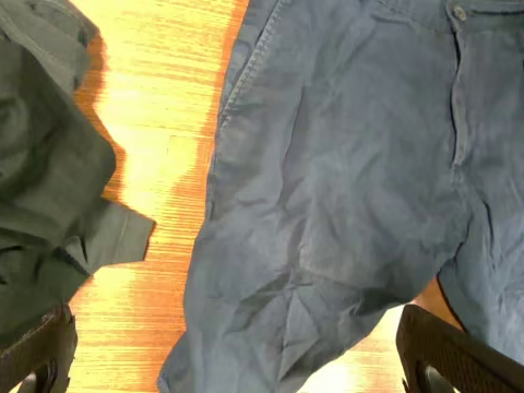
Prompt: Which way must you shift to be aligned with the dark blue garment near (393, 174): left or right?
Response: Right.

Prompt: Moving forward 10 centimetres along where it's aimed, does the hand stay short of the dark blue garment near (393, 174)?
Response: Yes.

